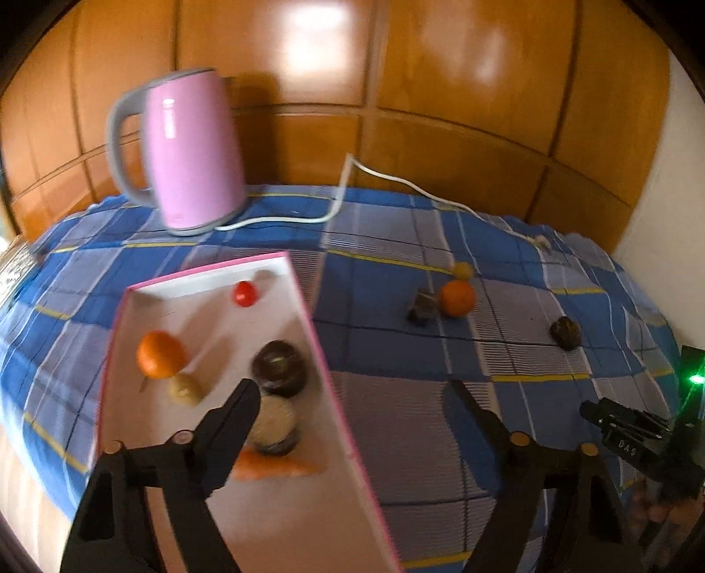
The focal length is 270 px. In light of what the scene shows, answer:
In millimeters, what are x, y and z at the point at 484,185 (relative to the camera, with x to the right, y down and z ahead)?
(270, -245, 458)

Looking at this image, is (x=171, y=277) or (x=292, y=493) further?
(x=171, y=277)

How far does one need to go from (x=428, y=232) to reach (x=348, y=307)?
20.8 cm

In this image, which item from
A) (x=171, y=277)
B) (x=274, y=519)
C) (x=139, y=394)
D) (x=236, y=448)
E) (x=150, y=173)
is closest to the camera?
(x=236, y=448)

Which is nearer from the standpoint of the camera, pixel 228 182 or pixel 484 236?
pixel 228 182

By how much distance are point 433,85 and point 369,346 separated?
44.2 cm

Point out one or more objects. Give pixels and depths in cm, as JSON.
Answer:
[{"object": "small red fruit", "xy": [245, 294], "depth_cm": 23.8}, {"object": "pale yellowish fruit", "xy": [185, 389], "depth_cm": 16.5}]

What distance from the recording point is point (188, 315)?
0.782 ft

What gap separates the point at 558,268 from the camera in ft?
1.119

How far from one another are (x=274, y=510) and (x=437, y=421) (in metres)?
0.138

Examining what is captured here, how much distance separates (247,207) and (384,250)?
233 millimetres

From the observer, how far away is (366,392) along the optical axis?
0.679ft

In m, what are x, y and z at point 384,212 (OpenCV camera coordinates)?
(0.055, -0.153, 0.419)

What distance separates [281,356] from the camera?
190 mm

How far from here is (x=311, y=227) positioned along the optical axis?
0.363 m

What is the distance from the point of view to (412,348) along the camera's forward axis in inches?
9.58

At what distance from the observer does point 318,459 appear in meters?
0.163

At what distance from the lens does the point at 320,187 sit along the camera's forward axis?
0.454 m
